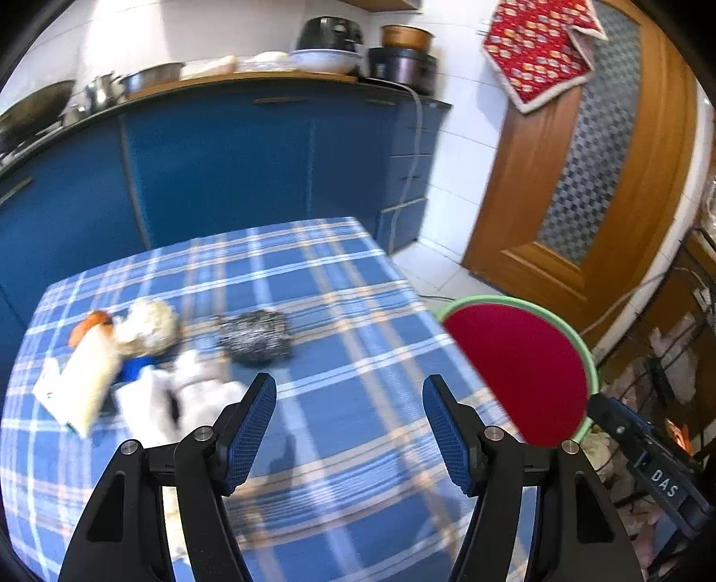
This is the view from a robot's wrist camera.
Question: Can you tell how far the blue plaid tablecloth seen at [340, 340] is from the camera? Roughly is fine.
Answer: 25cm from the camera.

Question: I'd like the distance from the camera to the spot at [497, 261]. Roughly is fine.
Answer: Roughly 117cm from the viewpoint.

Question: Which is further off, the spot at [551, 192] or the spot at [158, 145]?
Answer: The spot at [551, 192] sits farther back.

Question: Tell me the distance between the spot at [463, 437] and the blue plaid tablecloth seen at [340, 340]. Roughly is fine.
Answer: It comes to 18cm.

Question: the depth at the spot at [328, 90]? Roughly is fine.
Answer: I'd estimate 58cm.

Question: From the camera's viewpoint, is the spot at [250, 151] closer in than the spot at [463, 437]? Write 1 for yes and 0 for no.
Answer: 0

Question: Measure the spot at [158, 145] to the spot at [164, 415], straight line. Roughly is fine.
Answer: I get 52cm.

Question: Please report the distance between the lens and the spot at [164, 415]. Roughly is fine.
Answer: It's about 13cm away.

